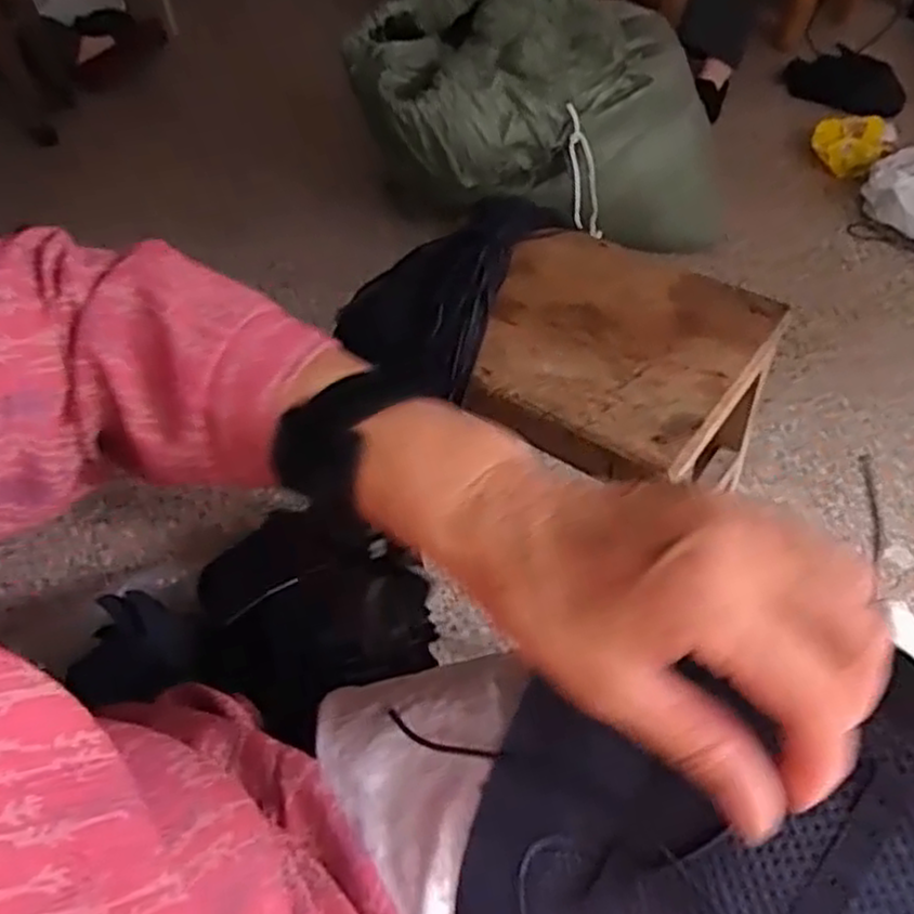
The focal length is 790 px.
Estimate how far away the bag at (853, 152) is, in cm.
153.4
